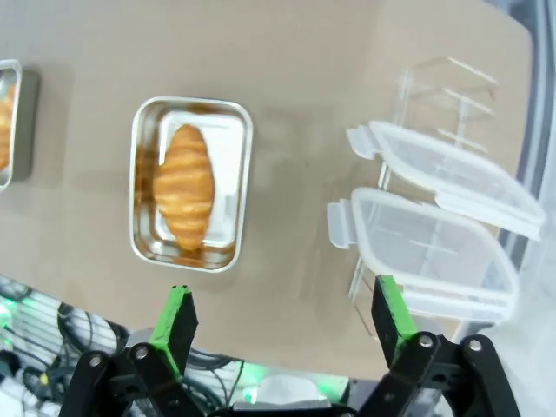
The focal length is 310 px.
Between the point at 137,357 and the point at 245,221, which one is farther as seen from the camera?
the point at 245,221

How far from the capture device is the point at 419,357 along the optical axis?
82 millimetres

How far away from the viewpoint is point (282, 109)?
0.352m

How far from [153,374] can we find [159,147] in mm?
330

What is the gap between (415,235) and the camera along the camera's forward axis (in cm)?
38.4

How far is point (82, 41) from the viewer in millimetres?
327

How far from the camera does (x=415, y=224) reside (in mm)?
381

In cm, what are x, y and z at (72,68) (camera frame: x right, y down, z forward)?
(-28.2, -20.2, 33.6)

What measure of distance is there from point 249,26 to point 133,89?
16.2 centimetres

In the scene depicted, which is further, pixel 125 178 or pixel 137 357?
pixel 125 178

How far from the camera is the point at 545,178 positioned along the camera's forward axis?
119.0cm

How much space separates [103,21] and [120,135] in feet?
0.545

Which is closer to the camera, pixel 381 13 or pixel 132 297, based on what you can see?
pixel 381 13

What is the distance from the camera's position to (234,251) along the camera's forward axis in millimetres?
362

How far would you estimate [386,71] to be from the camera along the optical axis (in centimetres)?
33.9

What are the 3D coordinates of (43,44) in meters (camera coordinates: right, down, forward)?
(-0.348, -0.253, 0.324)

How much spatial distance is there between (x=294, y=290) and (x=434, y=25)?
0.397 meters

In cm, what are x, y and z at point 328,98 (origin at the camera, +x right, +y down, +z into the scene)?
(5.9, -13.6, 34.9)

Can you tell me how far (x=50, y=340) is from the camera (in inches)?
23.60

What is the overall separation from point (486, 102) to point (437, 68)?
8.5 cm

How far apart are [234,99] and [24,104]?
0.992 ft
